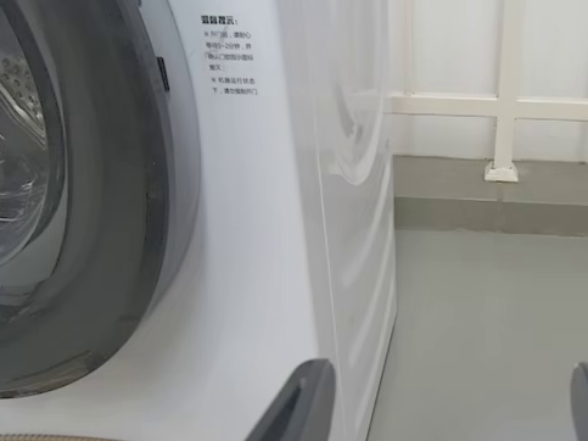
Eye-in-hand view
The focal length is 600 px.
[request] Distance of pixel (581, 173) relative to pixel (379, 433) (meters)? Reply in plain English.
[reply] Straight-line distance, pixel (379, 433) to pixel (581, 173): 0.803 m.
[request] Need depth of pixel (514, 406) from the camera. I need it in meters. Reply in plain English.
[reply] In camera coordinates, pixel (514, 406) has a depth of 0.715 m.
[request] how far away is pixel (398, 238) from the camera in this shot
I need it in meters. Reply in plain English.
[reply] The depth of pixel (398, 238) is 1.166 m.
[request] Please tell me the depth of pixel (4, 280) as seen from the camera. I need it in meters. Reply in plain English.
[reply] The range from the camera to pixel (4, 280) is 0.483 m.
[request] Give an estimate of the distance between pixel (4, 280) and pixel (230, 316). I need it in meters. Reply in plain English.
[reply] In the real scene, pixel (4, 280) and pixel (230, 316) are separated by 0.159 m, point to point.
